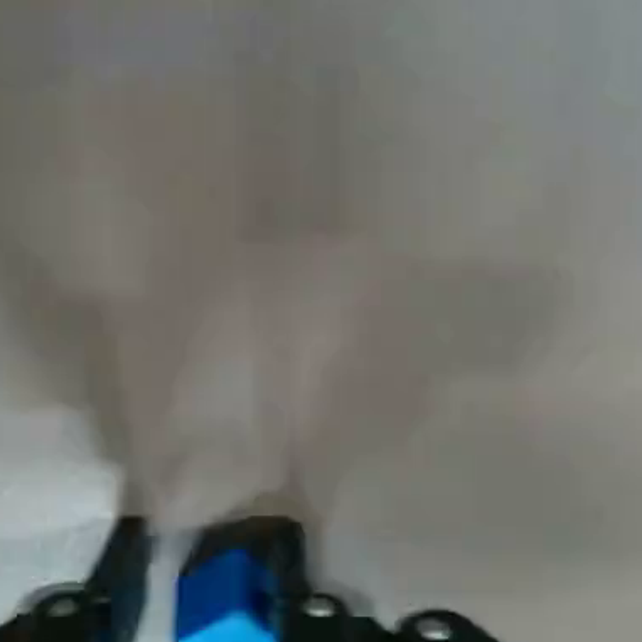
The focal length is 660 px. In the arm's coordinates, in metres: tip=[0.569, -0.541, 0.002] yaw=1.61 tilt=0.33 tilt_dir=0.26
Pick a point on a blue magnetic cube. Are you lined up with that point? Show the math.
Blue magnetic cube: at (226, 612)
Where the gripper would land: (214, 554)
Gap right in the picture ≈ 0.002 m
Gap up in the picture ≈ 0.005 m (as if seen from straight overhead; perspective puts the point's pixel below the landing spot)
Picture right, in the arm's axes = (cos(yaw), sin(yaw)) = (cos(1.61), sin(1.61)) = (-0.039, 0.999)
Picture up, in the arm's axes = (-sin(yaw), cos(yaw)) = (-0.999, -0.039)
Move = gap right × picture right + gap up × picture up = 0.002 × (-0.039, 0.999) + 0.005 × (-0.999, -0.039) = (-0.005, 0.002) m
New position = tip + move = (0.569, -0.541) + (-0.005, 0.002) = (0.564, -0.539) m
Distance to move = √((-0.005)² + 0.002²) = 0.005 m
Lined up (within 0.02 m)? 0.005 < 0.02, so yes
